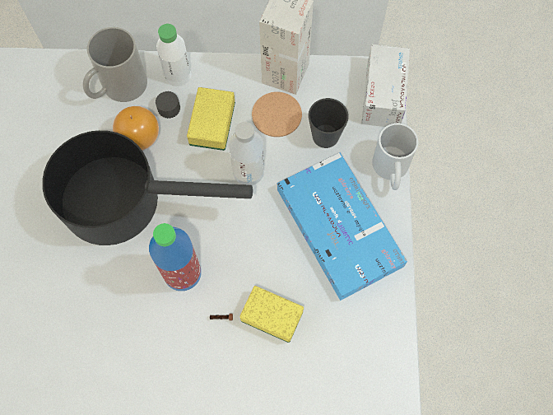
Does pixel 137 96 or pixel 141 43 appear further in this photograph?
pixel 141 43

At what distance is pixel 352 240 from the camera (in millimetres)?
1147

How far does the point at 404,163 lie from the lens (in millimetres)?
1162

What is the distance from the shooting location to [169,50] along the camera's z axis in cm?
119.3

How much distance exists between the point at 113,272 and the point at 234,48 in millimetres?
839

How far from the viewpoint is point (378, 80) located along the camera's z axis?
1.217 meters

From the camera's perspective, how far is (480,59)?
2.337m

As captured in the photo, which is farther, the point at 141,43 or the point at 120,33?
the point at 141,43

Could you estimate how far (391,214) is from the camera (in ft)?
3.932

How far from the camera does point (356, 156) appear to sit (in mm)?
1238

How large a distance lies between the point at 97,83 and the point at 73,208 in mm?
249

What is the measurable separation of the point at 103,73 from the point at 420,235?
121.4cm

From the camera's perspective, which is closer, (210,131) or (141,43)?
(210,131)

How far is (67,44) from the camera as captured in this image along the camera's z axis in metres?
1.809

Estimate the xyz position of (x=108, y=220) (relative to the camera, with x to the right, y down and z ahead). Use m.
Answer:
(-0.285, 0.022, 1.192)

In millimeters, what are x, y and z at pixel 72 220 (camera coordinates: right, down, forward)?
(-346, 22, 1192)

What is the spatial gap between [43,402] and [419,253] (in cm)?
128.7

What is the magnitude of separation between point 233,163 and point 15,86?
45.2 centimetres

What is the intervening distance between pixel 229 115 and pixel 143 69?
180 millimetres

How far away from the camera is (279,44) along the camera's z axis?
3.784 ft

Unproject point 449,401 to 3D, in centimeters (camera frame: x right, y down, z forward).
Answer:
(48.4, 54.1, 193.5)
